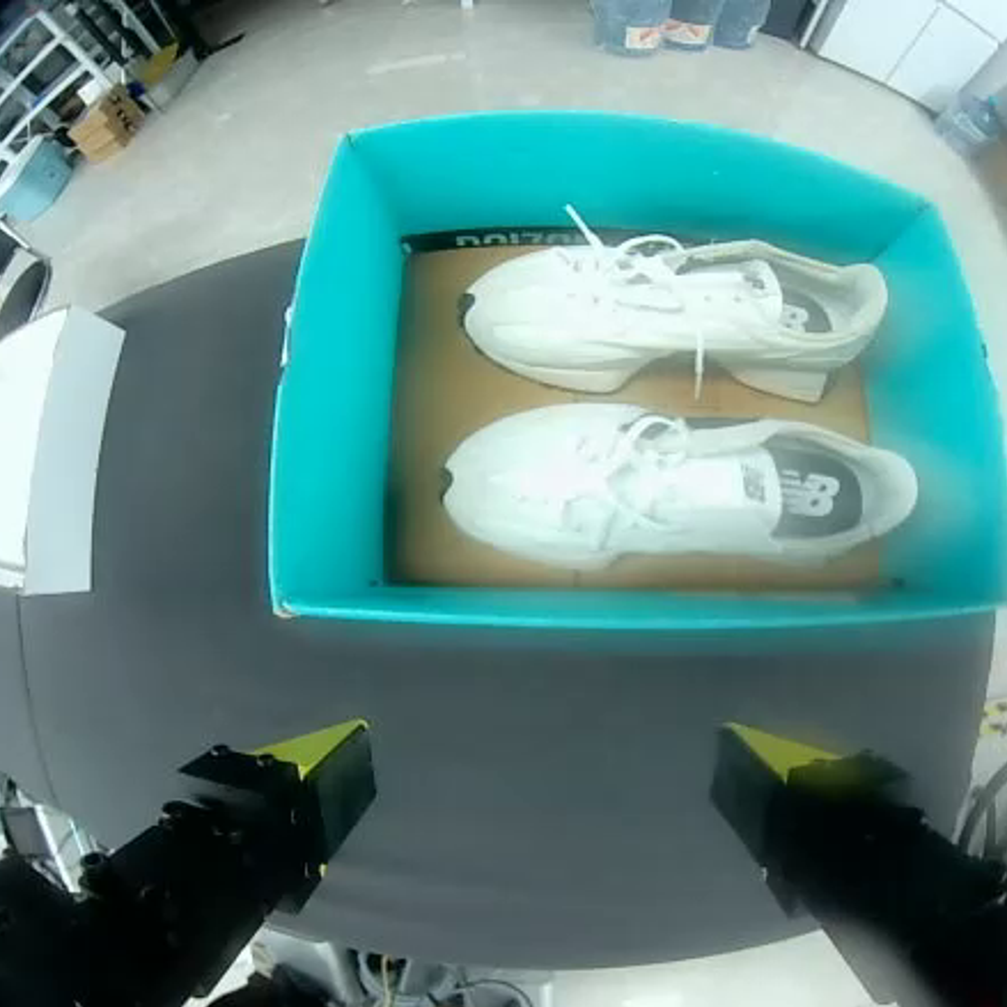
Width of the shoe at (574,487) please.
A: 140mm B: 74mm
B
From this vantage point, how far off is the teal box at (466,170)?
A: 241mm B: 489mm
A
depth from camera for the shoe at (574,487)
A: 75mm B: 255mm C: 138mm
B
